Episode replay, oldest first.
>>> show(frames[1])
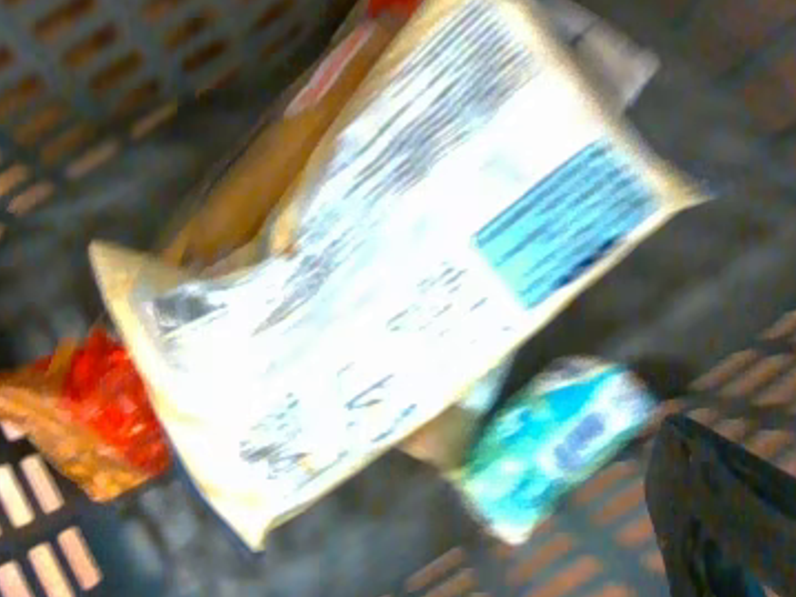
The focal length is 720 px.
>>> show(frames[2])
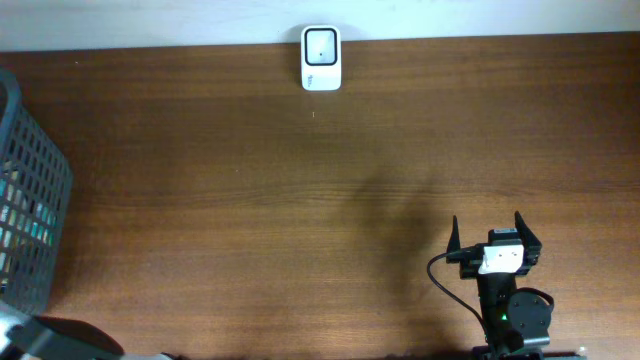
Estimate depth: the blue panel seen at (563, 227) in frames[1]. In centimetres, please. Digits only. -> 24.2
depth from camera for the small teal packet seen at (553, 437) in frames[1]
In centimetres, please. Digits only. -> 26.9
